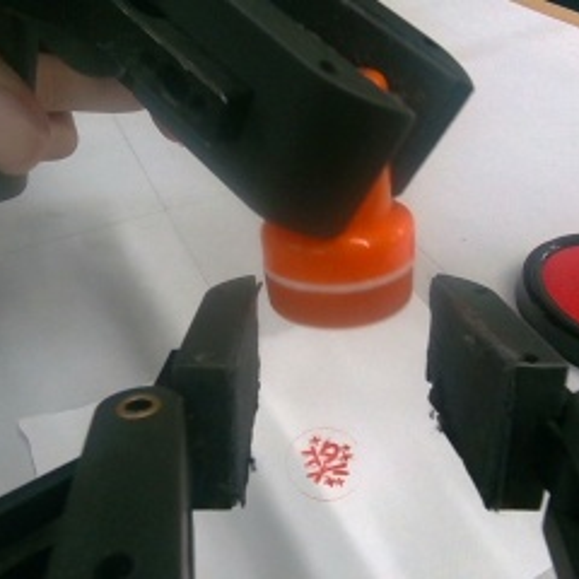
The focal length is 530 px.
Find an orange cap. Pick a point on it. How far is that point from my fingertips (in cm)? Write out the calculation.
Where the fingertips would meet: pixel (339, 319), depth ≈ 11.2 cm
Orange cap: pixel (338, 278), depth ≈ 8.1 cm
Ahead = object depth - fingertip depth = 8.1 - 11.2 = -3.1 cm
Right of the fingertips ≈ -0.3 cm
Down from the fingertips ≈ -0.8 cm
Total distance = sqrt(ahead^2 + right^2 + down^2) = sqrt((-3.1)^2 + (-0.3)^2 + (-0.8)^2) = 3.2 cm
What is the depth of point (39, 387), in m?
0.178
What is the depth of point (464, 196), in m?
0.261
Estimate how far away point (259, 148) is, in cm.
7.1
